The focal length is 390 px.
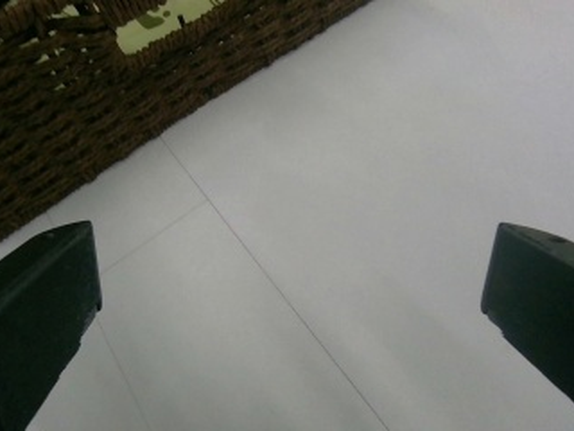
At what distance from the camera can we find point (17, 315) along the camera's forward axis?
5.8cm

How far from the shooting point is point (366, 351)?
0.193 m

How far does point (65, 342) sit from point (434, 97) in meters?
0.254

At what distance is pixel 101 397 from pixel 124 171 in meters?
0.140

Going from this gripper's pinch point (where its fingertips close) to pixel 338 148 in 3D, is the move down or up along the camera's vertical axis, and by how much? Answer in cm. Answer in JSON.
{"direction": "up", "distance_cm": 4.9}

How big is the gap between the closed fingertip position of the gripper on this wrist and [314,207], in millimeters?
120

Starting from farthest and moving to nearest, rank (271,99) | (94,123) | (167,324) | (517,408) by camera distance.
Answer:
(271,99)
(94,123)
(167,324)
(517,408)

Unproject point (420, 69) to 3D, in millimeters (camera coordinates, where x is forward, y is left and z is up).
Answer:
(273, -90, 100)

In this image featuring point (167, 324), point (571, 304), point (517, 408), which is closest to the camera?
point (571, 304)

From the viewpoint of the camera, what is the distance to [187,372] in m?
0.195

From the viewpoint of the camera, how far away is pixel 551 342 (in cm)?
7.9

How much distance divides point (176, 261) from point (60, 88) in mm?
114

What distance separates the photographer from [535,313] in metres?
0.082

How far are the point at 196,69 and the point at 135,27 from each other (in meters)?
0.079

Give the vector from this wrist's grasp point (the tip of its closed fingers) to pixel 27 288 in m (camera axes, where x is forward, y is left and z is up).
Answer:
(-0.052, 0.042, -0.006)

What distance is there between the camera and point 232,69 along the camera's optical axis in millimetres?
269

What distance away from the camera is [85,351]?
20.3 centimetres

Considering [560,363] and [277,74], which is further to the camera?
[277,74]

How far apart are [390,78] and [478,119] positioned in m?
0.063

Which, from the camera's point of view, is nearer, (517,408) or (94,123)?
(517,408)

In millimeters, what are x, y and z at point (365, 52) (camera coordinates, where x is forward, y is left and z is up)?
(285, -55, 117)

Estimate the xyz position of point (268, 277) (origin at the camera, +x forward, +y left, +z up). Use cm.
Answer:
(21.4, 1.1, -3.4)

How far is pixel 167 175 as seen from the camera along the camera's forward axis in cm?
25.2

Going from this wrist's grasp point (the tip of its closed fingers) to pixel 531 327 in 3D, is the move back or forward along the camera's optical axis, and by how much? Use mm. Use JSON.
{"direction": "back", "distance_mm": 30}

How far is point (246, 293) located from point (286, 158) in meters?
0.090

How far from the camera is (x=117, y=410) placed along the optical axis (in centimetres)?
18.9

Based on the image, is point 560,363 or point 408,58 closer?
point 560,363
